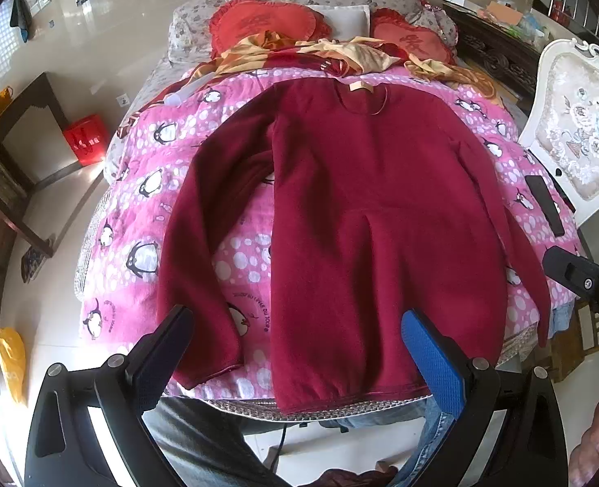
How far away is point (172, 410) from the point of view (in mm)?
208

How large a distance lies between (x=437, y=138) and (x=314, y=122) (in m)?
0.220

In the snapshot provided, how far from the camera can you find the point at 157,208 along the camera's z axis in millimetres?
306

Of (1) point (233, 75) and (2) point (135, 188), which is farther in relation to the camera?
(1) point (233, 75)

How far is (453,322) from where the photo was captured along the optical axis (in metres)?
0.234

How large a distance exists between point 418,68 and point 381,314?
62.2 cm

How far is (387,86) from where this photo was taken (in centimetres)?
39.0

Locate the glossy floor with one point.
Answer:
[75, 178]

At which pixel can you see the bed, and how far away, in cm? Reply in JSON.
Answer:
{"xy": [145, 186], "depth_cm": 33.6}

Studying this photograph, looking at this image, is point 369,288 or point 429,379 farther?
point 369,288

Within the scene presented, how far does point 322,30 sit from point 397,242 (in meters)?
0.786

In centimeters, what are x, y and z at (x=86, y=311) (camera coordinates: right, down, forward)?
(-29.2, 9.4, 24.3)

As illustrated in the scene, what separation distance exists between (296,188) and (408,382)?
25.6 centimetres

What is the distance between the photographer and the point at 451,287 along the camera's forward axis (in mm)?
254

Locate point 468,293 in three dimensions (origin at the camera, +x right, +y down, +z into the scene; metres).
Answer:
(0.200, 0.059, 0.246)

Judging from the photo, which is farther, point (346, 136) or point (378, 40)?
point (378, 40)

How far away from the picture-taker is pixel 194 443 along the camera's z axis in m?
0.195

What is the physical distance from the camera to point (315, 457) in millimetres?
560

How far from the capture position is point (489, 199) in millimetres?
289
